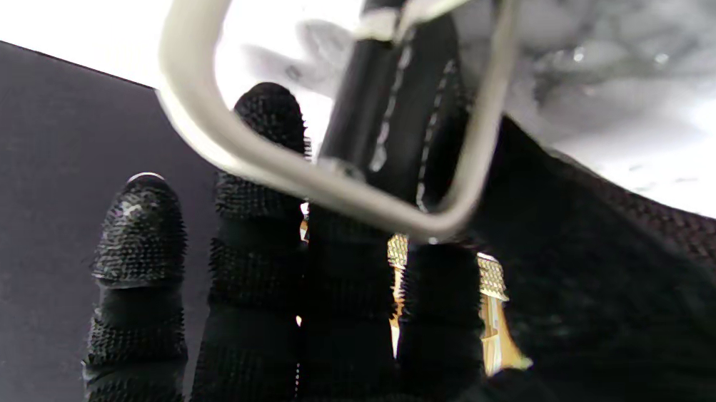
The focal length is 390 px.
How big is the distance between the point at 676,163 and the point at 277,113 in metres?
0.098

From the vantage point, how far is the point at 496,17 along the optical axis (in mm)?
67

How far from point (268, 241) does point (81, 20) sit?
0.307ft

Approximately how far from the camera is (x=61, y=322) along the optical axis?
13.5 centimetres

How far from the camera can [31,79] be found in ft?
0.461

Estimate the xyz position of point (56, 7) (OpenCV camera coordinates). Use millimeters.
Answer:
(-88, -57, 103)

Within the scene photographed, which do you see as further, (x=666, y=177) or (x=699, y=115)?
(x=666, y=177)

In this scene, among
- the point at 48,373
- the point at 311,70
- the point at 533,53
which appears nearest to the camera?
the point at 533,53

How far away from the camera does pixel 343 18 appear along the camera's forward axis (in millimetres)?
77

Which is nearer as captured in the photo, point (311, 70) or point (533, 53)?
point (533, 53)

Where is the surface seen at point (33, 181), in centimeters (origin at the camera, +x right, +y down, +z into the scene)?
(-12.4, -0.7, 13.7)

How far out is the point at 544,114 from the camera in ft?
0.312

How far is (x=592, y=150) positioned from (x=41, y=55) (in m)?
0.197

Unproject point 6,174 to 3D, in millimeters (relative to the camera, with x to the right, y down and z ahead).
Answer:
(-133, -10, 135)

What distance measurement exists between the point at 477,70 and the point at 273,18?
0.149ft

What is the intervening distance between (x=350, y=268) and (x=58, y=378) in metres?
0.127

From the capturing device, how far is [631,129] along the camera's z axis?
0.302 ft

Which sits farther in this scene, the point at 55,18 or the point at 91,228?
the point at 91,228

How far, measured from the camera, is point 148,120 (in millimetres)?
149

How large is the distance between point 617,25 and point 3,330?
0.196 metres

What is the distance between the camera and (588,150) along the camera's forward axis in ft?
0.353

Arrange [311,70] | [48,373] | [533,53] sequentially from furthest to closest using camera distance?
[48,373]
[311,70]
[533,53]

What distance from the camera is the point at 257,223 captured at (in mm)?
82
